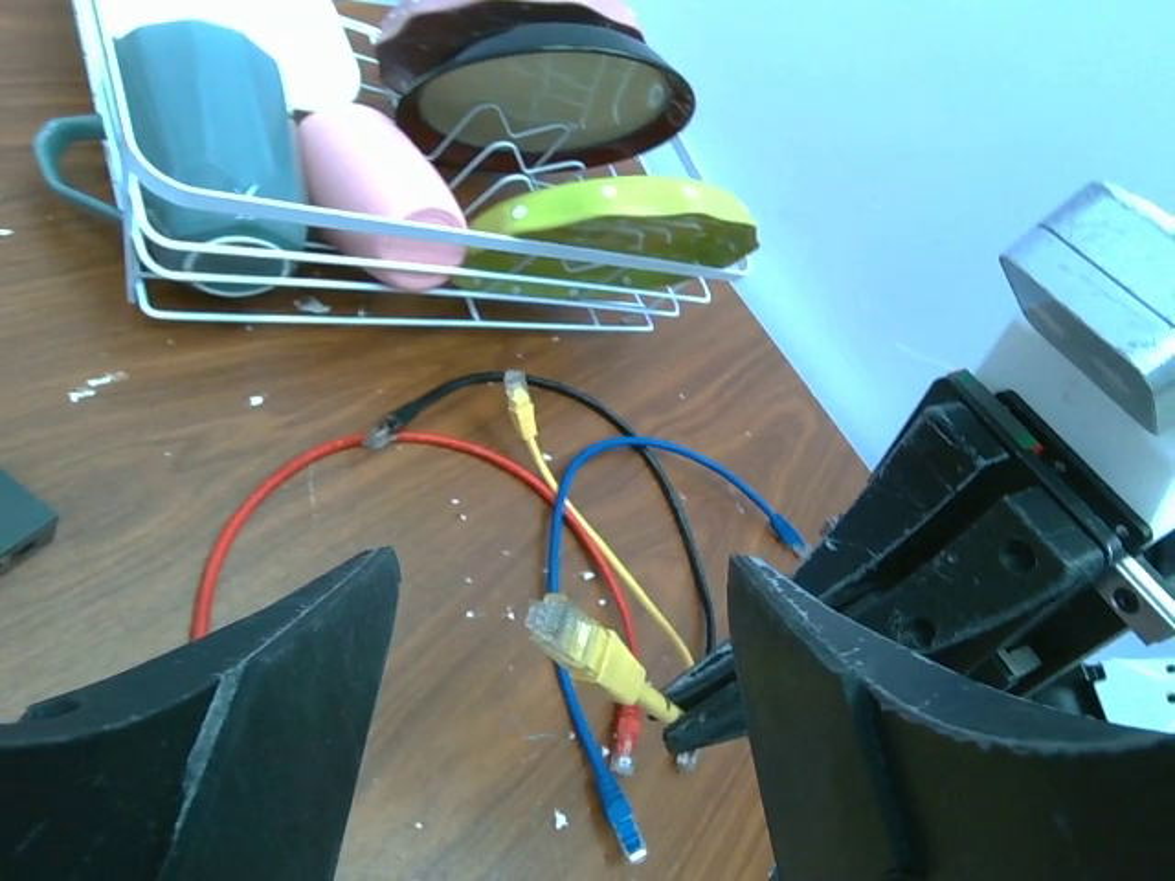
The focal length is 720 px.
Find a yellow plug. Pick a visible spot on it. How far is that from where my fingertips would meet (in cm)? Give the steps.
Where the fingertips would meet: at (559, 564), depth: about 14.8 cm
Yellow plug: at (590, 650), depth: about 16.8 cm
Ahead = object depth - fingertip depth = 16.8 - 14.8 = 2.0 cm
Right of the fingertips: about 0.6 cm
Down from the fingertips: about 2.3 cm
Distance = sqrt(ahead^2 + right^2 + down^2) = sqrt(2.0^2 + 0.6^2 + 2.3^2) = 3.1 cm
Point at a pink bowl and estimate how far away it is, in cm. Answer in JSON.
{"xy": [364, 166], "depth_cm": 37.5}
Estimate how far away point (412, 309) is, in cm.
46.8
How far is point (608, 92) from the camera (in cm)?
47.1
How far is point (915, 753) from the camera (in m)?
0.06
